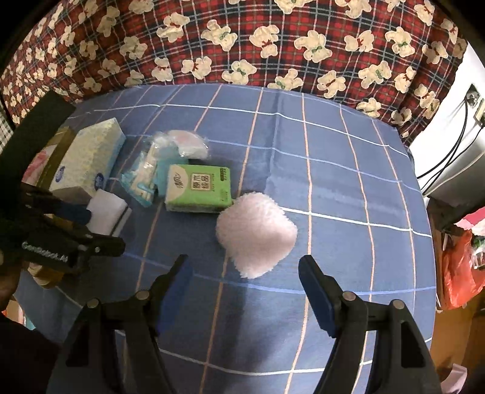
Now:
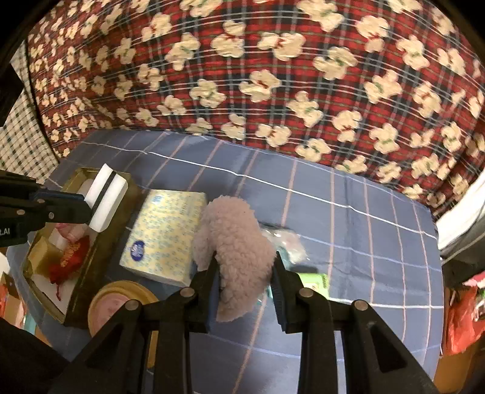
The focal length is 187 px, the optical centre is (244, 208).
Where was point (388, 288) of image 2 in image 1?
[336, 195]
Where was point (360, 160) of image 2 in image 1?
[293, 74]
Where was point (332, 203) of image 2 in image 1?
[255, 112]
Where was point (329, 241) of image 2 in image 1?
[246, 143]
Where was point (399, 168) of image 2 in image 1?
[342, 78]
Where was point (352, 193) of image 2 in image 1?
[283, 104]
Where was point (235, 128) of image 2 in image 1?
[163, 71]
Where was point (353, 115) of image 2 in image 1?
[270, 29]
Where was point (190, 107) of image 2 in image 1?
[122, 63]
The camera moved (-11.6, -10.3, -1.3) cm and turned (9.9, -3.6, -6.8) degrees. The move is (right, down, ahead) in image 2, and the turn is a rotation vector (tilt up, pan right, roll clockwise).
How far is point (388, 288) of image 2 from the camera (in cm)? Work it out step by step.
Same point in image 1: (336, 195)
Lens distortion: too large to triangulate
Depth by eye ≈ 23.5 cm
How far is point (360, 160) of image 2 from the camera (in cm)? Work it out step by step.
Same point in image 1: (293, 74)
Lens distortion: too large to triangulate
Depth by eye ≈ 36.6 cm
